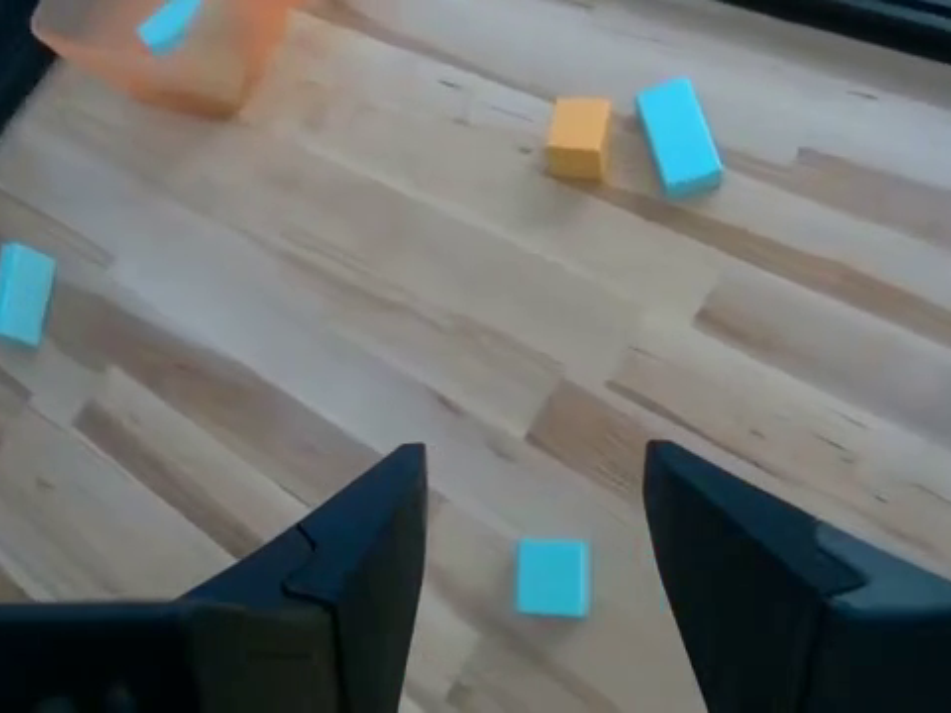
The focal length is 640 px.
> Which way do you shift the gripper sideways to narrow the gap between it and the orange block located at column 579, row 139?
right
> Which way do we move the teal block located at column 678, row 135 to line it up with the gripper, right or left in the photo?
left
